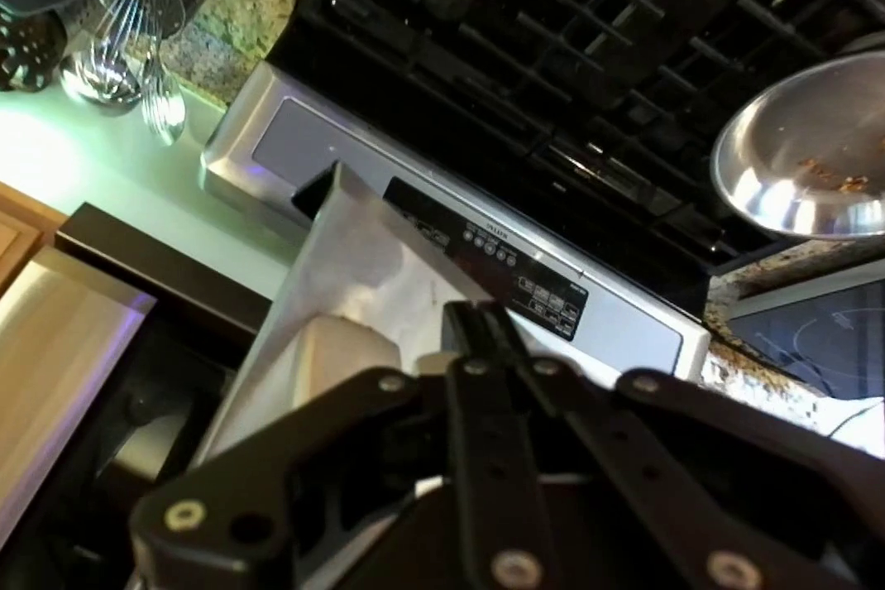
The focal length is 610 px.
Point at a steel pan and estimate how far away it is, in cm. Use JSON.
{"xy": [794, 171], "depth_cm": 72.8}
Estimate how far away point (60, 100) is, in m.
0.790
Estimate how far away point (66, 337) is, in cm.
35.5
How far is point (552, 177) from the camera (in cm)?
91.4
